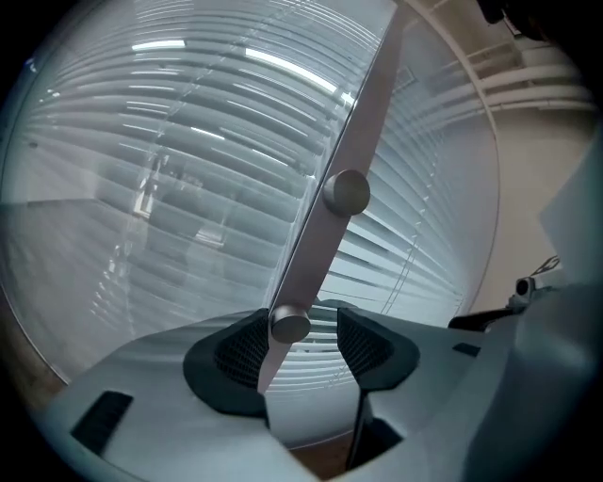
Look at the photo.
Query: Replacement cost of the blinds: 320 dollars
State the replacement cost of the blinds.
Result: The replacement cost of the blinds is 320 dollars.
Query: How far off is pixel x=302, y=114 from whoever took this picture in centimeters? Leave out the unit.
Result: 11.5
Query: whats closer to the camera pixel x=363, y=265 or the bar near x=323, y=235
Result: bar near x=323, y=235
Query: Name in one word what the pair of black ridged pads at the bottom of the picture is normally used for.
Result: Gripping
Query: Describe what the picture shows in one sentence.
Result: A wide-angle view from a gripper shows its two black ridged fingers around a flat metal bar with round fittings, in front of a clear pane with slatted blinds and reflected lights.
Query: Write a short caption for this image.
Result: Gripper at a glass door
Query: how far away is pixel x=270, y=120 from the camera in this shot
In centimeters, please. Leave out the unit.
Result: 10.9
Query: What is the depth value of pixel x=236, y=185 in centimeters? Leave out the unit.
Result: 11.3
